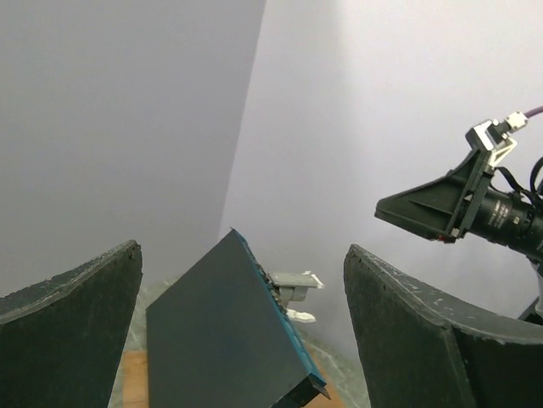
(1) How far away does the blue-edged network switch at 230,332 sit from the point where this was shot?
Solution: 616 millimetres
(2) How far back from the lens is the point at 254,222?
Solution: 1102 millimetres
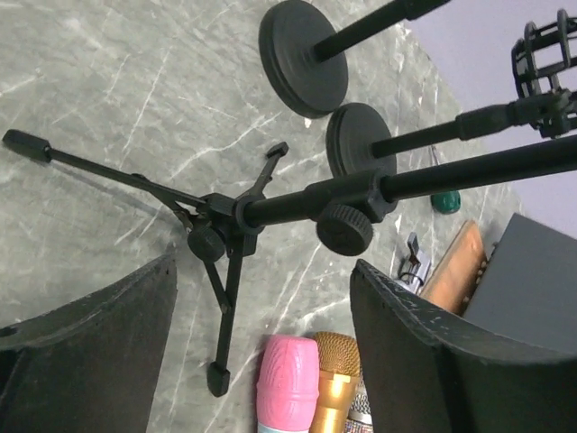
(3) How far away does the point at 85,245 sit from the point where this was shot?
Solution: 220 millimetres
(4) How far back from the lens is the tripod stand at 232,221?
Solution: 213 millimetres
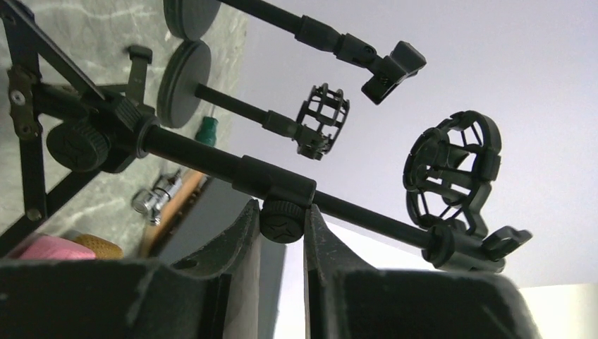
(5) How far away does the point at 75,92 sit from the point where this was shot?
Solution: 141 millimetres
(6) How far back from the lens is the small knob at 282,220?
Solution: 127 millimetres
